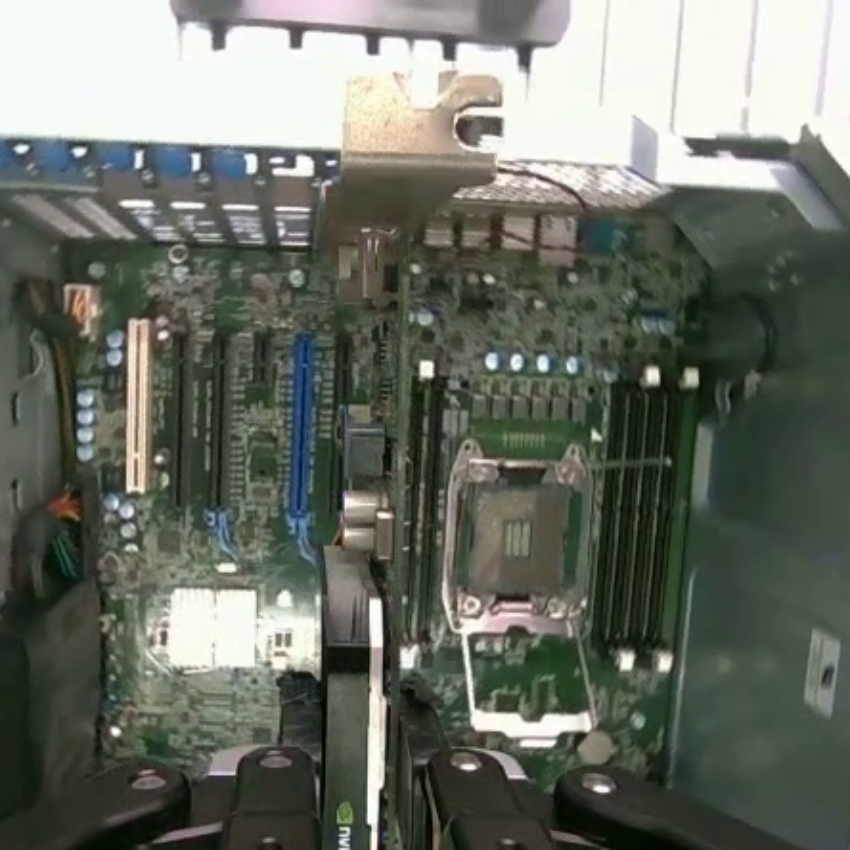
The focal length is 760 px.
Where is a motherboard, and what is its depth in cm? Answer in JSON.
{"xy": [502, 401], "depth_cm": 38.4}
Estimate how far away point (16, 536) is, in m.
0.325
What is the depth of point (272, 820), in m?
0.089
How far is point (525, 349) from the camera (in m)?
0.387
